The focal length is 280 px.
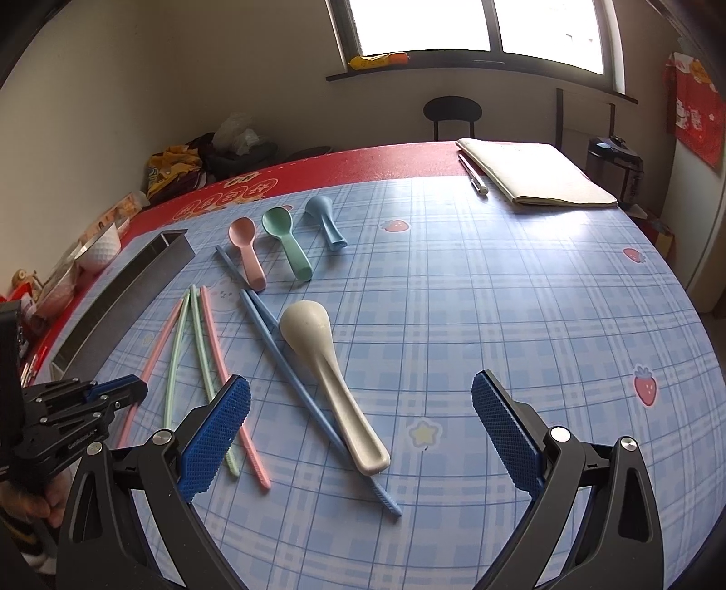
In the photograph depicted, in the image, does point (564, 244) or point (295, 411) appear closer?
point (295, 411)

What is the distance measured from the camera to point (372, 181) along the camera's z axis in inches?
14.99

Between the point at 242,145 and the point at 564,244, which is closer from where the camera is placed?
the point at 564,244

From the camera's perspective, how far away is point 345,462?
133 millimetres

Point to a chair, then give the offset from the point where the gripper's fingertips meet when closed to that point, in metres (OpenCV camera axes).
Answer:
(451,111), offset (0.376, -0.809, 0.769)

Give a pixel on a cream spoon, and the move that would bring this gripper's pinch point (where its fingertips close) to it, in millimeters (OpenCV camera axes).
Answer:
[327,363], offset (-20, 1, 40)

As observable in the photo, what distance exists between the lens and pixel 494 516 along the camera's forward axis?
0.308 feet

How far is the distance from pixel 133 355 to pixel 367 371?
25.8 centimetres

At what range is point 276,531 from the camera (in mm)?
108

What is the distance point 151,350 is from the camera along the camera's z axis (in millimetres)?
227

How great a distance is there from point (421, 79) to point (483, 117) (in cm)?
31.6

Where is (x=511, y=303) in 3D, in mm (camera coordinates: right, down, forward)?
(111, 1, 183)

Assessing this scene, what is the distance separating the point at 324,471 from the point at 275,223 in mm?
277

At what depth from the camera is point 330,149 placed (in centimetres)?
109.8

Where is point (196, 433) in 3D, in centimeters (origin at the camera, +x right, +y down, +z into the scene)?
(-5.0, 4.0, 6.9)

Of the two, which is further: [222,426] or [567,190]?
[567,190]

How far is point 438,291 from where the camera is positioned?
0.679 ft

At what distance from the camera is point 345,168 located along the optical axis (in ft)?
1.496

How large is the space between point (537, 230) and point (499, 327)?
0.456 feet
